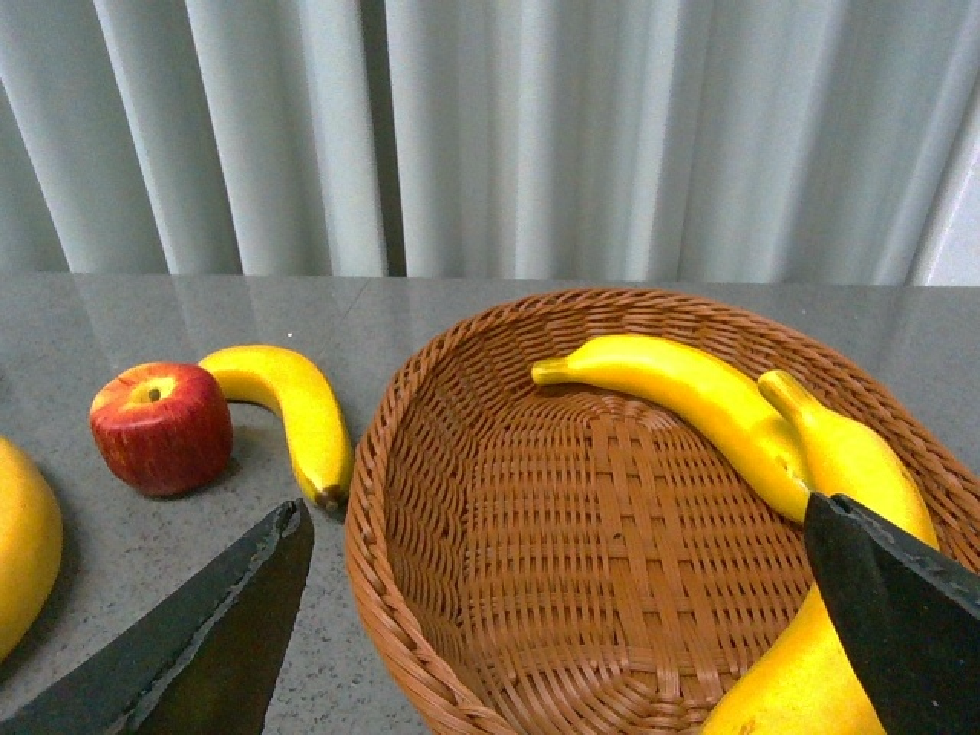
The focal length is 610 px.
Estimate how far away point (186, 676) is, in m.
0.07
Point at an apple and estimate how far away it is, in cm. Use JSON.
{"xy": [161, 417], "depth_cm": 31.1}
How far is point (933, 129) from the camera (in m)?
0.54
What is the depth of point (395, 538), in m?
0.25
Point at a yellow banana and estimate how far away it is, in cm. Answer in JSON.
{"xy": [671, 374], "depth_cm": 36.3}
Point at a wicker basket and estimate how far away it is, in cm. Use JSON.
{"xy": [567, 567], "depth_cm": 27.7}
